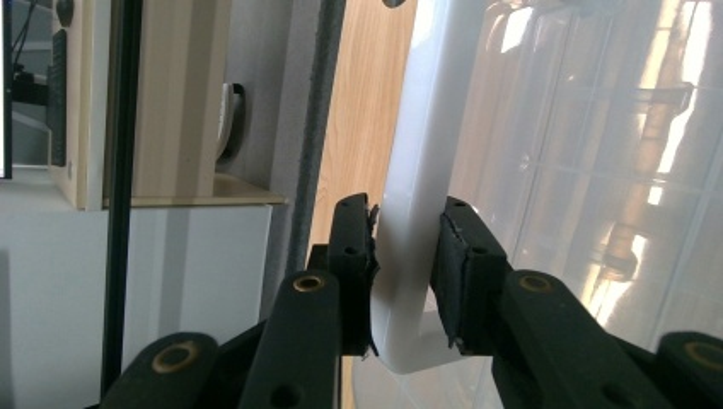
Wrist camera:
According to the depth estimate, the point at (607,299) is 0.28 m from the camera.
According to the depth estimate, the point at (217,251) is 1.44 m from the camera.
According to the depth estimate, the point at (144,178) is 1.23 m from the camera.
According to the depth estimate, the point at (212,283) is 1.46 m from the camera.
